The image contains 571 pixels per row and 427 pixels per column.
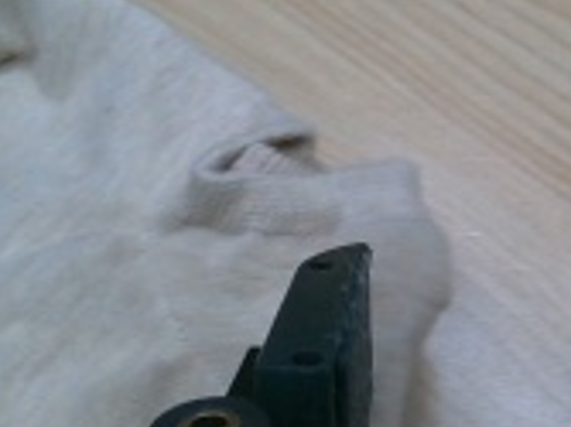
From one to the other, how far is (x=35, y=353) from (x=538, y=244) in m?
0.102

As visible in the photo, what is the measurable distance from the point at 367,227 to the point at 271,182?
0.071 ft

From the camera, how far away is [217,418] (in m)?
0.066

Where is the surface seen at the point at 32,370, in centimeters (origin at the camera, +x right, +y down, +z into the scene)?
(-4.5, 2.9, 14.3)

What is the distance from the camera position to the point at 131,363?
0.129 meters

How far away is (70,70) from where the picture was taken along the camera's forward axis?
18.8 cm

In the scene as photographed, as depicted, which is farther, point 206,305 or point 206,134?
point 206,134

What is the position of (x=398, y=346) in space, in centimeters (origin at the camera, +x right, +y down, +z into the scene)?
(2.2, 2.6, 14.0)

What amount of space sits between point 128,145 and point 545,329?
9.8cm

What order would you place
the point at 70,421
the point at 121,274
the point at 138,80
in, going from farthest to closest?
the point at 138,80 > the point at 121,274 > the point at 70,421

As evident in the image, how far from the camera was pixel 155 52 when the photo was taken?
7.12 inches

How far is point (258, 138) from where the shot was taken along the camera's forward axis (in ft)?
0.541

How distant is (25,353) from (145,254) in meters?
0.028

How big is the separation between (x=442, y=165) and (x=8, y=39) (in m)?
0.109

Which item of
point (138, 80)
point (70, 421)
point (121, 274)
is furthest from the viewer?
point (138, 80)

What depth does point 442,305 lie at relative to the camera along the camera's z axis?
14.7 cm

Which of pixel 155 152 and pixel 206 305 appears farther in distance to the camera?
pixel 155 152

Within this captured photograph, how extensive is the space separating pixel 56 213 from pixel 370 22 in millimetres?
97

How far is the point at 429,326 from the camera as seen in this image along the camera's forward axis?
14.4cm

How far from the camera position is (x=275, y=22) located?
211mm

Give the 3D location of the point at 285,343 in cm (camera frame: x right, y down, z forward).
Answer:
(0.0, 1.3, 7.3)

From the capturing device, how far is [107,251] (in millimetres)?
156

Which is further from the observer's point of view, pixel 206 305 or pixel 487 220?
pixel 487 220
